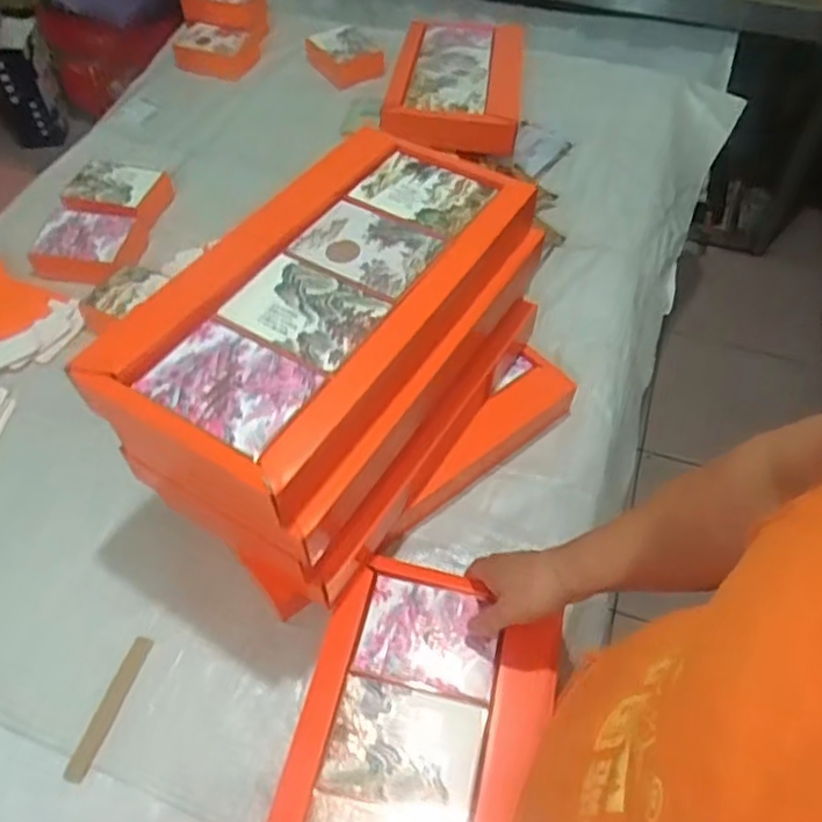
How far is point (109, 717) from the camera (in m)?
0.677
